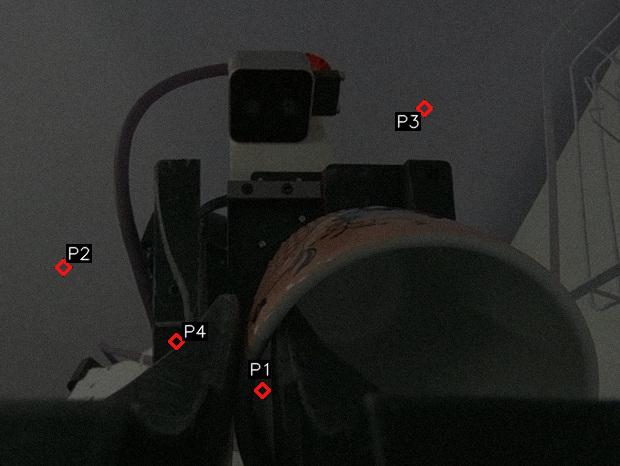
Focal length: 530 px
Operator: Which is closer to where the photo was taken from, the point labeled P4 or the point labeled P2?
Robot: point labeled P4
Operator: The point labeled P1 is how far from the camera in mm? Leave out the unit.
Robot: 118
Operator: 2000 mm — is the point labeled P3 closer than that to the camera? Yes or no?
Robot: yes
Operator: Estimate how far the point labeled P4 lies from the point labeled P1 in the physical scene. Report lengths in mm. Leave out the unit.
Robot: 120
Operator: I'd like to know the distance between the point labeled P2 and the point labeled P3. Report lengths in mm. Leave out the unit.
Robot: 578
